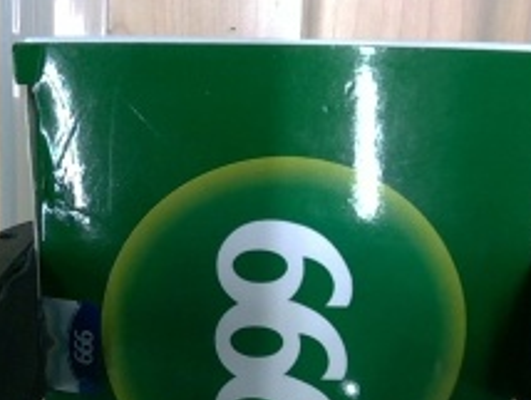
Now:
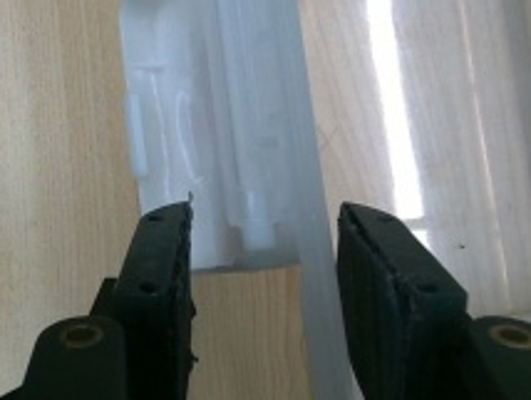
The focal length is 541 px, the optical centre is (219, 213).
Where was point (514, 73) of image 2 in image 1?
out of view
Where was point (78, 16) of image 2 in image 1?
out of view
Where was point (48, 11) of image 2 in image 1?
out of view
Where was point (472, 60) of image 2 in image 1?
out of view
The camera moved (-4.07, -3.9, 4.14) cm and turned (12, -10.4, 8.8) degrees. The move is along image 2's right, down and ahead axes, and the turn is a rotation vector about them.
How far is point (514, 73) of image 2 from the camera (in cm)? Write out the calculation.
In image 1: out of view, so can't triangulate
Depth ≈ 17.0 cm
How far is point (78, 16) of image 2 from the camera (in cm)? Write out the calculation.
In image 1: out of view, so can't triangulate
Depth ≈ 18.8 cm
